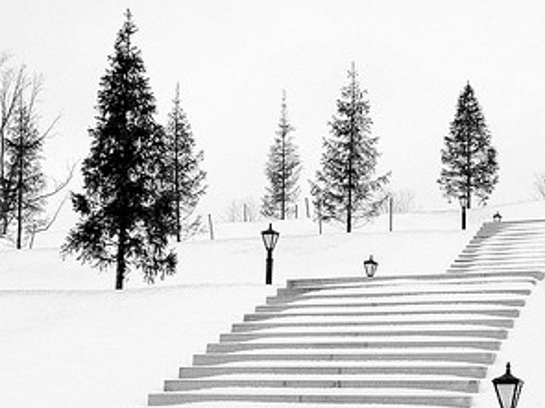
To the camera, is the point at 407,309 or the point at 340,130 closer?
the point at 407,309

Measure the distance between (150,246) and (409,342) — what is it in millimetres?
17403

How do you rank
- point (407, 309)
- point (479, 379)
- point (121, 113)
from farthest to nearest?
point (121, 113) > point (407, 309) > point (479, 379)

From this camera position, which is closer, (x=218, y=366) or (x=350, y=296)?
(x=218, y=366)

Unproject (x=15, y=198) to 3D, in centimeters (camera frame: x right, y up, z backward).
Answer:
(-1459, 30, -4970)

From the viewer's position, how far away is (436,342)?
12530 mm

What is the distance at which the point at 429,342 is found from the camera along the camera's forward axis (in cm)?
1252

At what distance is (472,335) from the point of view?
12.8 metres

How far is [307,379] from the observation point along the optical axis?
11.8 m

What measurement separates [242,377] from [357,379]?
174cm

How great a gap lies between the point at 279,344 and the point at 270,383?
1449 millimetres

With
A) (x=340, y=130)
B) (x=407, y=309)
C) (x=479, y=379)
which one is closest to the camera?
(x=479, y=379)

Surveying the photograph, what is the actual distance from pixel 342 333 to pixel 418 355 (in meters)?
1.62

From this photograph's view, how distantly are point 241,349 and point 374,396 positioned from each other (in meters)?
3.09

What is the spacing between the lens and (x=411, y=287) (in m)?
15.7

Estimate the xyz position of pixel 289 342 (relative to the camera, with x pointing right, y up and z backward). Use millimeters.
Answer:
(262, -2163, -13490)

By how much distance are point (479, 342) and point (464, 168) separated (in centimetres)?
4026

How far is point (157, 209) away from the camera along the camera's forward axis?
87.4 feet

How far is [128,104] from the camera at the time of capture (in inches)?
1078

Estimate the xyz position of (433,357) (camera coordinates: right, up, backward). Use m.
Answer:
(2.26, -2.15, -12.09)

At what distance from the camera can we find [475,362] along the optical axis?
11837 millimetres

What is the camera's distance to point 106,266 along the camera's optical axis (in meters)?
30.2

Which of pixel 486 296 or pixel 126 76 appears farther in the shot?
pixel 126 76
